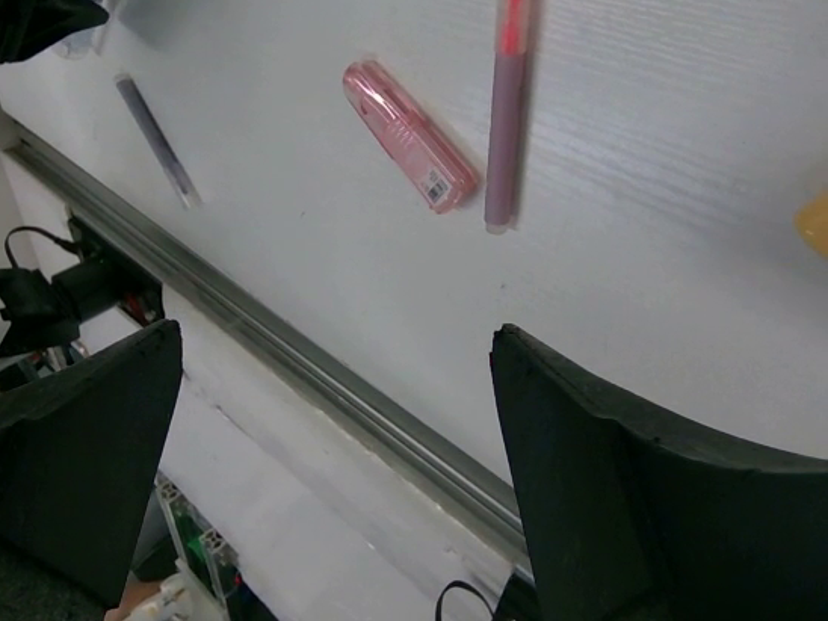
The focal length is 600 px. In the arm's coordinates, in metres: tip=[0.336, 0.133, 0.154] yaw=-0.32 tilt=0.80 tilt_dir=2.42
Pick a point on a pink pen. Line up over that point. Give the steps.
Pink pen: at (511, 82)
Where the gripper would land: (587, 166)
Error right in the image ≈ -0.033 m
Error up in the image ≈ 0.028 m
Image right, in the arm's axes = (cos(yaw), sin(yaw)) = (cos(-0.32), sin(-0.32)) = (0.949, -0.315)
Image up, in the arm's axes = (-sin(yaw), cos(yaw)) = (0.315, 0.949)
Move = error right × image right + error up × image up = -0.033 × (0.949, -0.315) + 0.028 × (0.315, 0.949) = (-0.022, 0.037) m
Goal = tip + move = (0.336, 0.133) + (-0.022, 0.037) = (0.314, 0.170) m
Length of the move = √((-0.022)² + 0.037²) = 0.043 m
Lined up before moving (within 0.02 m)? 0.043 ≥ 0.02, so no
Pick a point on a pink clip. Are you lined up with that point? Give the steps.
Pink clip: at (408, 136)
Where the gripper would land: (587, 166)
Error right in the image ≈ -0.082 m
Error up in the image ≈ -0.007 m (as if seen from straight overhead; perspective puts the point's pixel above the landing spot)
Image right, in the arm's axes = (cos(yaw), sin(yaw)) = (cos(-0.32), sin(-0.32)) = (0.949, -0.315)
Image up, in the arm's axes = (-sin(yaw), cos(yaw)) = (0.315, 0.949)
Move = error right × image right + error up × image up = -0.082 × (0.949, -0.315) + (-0.007) × (0.315, 0.949) = (-0.080, 0.019) m
Goal = tip + move = (0.336, 0.133) + (-0.080, 0.019) = (0.256, 0.152) m
Length of the move = √((-0.080)² + 0.019²) = 0.082 m
Lined up (within 0.02 m)? 0.082 ≥ 0.02, so no
